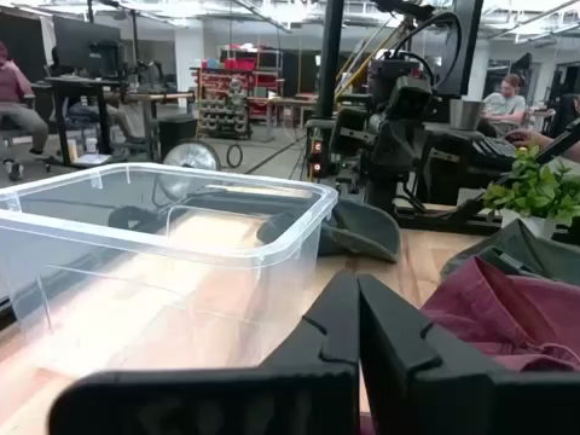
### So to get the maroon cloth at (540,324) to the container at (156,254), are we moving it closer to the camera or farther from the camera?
closer

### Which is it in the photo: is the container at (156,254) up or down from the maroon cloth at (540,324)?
up

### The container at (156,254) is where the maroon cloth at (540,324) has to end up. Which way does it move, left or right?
left

